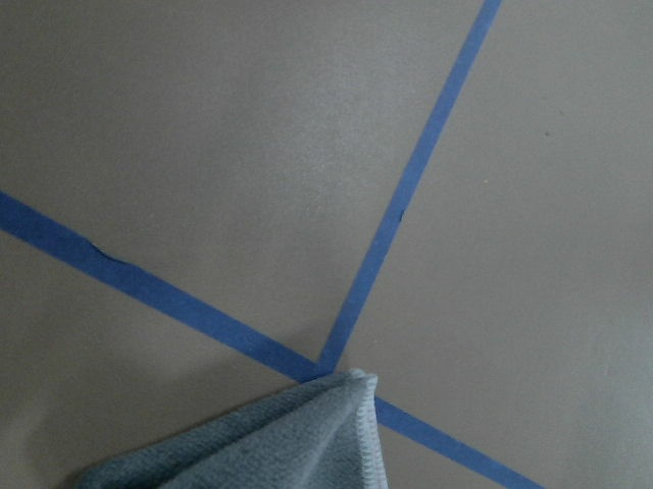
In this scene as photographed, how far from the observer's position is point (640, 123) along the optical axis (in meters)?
0.314

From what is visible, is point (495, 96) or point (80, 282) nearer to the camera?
point (80, 282)

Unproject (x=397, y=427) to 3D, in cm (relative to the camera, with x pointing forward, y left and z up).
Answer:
(21.3, -3.2, -8.1)

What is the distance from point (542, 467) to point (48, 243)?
269mm

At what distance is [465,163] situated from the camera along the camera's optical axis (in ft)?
0.766

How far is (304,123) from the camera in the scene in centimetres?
18.8

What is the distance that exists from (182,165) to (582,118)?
9.41 inches

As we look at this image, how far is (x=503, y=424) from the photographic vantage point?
0.248 metres

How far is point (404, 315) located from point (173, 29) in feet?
0.483

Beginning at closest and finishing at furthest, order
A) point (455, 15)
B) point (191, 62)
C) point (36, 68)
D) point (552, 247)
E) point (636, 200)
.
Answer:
point (36, 68) → point (191, 62) → point (455, 15) → point (552, 247) → point (636, 200)

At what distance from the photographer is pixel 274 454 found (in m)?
0.179

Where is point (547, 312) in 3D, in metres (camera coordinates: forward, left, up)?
(0.266, -0.124, -0.037)

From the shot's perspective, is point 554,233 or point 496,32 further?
point 554,233

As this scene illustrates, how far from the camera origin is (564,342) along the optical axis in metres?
0.275

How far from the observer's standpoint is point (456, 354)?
231 millimetres

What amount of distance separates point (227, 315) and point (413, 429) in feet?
0.349

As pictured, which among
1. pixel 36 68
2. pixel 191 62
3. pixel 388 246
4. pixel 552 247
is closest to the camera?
pixel 36 68

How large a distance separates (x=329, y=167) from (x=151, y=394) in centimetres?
10.8

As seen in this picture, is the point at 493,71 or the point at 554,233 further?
the point at 554,233

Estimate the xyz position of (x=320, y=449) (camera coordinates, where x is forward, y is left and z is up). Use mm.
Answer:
(191, 2, -82)

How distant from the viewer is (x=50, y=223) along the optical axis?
0.145 m

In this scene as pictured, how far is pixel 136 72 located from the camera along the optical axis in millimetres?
157

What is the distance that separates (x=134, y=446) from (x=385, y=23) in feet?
0.639
